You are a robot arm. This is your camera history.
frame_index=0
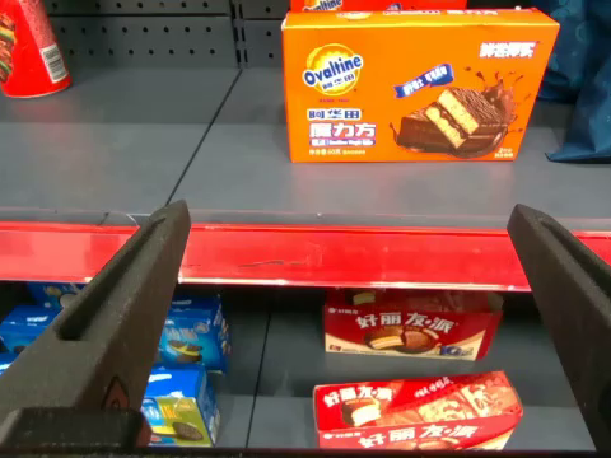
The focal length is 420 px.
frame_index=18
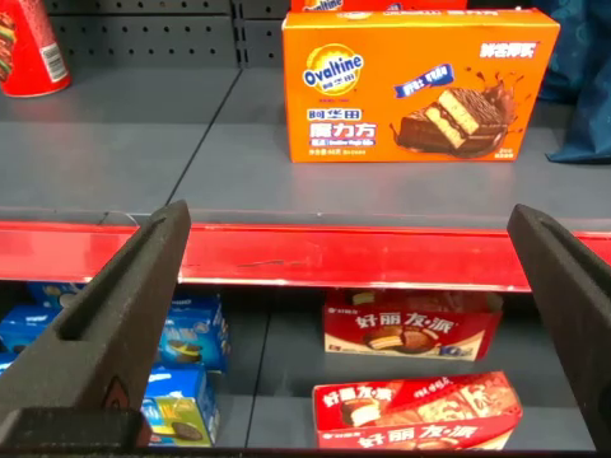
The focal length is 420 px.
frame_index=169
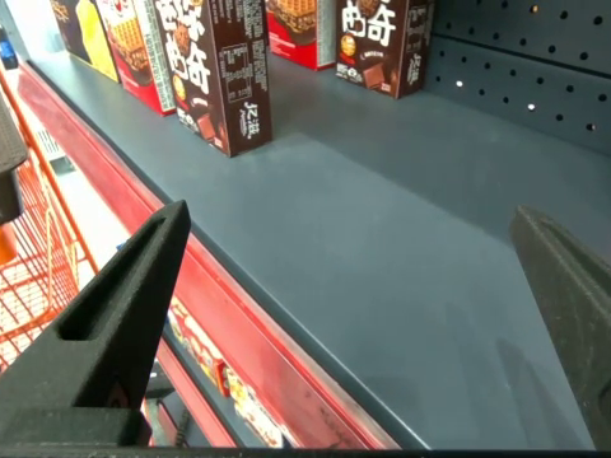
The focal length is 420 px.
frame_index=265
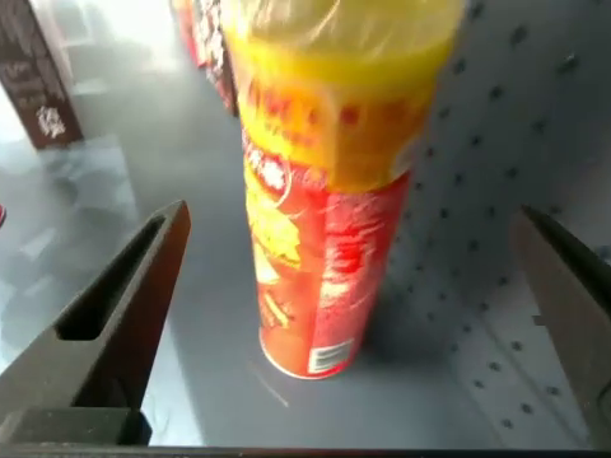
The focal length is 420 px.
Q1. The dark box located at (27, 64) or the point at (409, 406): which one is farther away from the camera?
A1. The dark box located at (27, 64).

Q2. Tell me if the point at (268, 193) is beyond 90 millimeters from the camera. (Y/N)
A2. Y.

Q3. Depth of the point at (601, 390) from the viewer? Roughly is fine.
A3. About 80 millimeters.

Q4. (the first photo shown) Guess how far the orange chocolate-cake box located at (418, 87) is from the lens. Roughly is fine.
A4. About 276 millimeters.

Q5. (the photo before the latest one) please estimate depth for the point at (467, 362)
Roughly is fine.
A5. About 216 millimeters.

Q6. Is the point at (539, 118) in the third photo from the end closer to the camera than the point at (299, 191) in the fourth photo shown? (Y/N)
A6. N.

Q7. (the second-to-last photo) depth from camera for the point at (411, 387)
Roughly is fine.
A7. About 210 millimeters.

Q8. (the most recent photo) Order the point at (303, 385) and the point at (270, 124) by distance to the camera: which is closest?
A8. The point at (270, 124).

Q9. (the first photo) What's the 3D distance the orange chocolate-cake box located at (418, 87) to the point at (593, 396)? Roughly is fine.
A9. About 234 millimeters.

